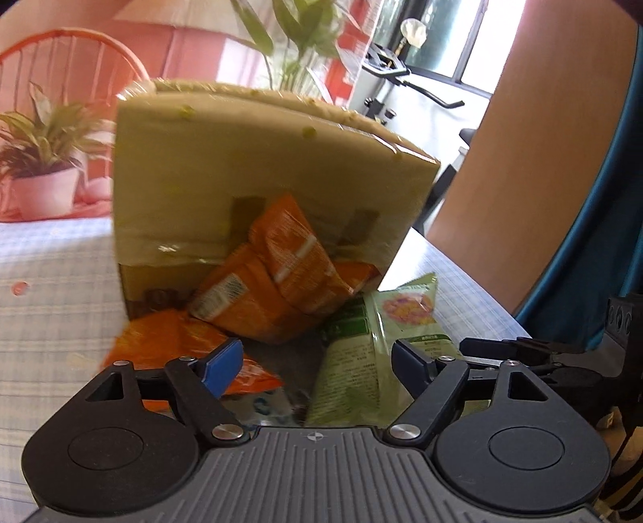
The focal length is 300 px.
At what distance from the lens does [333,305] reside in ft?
0.751

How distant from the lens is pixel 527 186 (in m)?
0.470

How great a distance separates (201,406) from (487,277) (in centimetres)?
65.0

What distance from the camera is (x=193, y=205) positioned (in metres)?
0.208

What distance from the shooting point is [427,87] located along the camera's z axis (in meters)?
1.266

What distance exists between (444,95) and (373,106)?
0.369m

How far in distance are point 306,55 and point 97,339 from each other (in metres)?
0.648

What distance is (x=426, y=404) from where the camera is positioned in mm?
68

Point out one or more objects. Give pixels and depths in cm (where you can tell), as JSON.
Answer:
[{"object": "potted plant", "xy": [44, 161]}, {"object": "tall cardboard box", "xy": [261, 169], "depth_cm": 21.0}, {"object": "green snack bag", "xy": [374, 342]}]

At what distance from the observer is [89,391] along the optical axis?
65mm

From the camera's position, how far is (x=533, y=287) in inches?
18.75

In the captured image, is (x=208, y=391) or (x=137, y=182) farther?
(x=137, y=182)

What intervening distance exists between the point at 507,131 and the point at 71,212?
874mm

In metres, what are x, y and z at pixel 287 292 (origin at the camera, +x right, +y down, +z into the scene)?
(-0.019, 0.015, 0.210)

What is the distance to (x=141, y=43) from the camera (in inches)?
12.49

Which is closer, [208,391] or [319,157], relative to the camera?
[208,391]

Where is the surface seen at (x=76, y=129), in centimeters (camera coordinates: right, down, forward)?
(-39.3, -23.3, 33.3)

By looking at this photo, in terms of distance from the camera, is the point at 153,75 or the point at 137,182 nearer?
the point at 137,182
